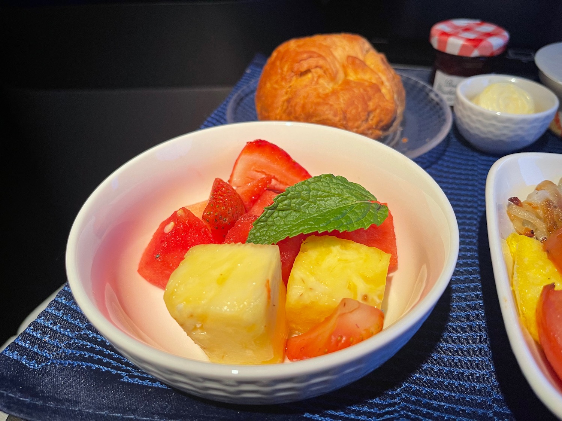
the surface at (510, 212) camera range = 19.5 cm
distance camera to the jam jar = 27.1 cm
the pineapple chunk at (231, 301) depth = 13.9 cm
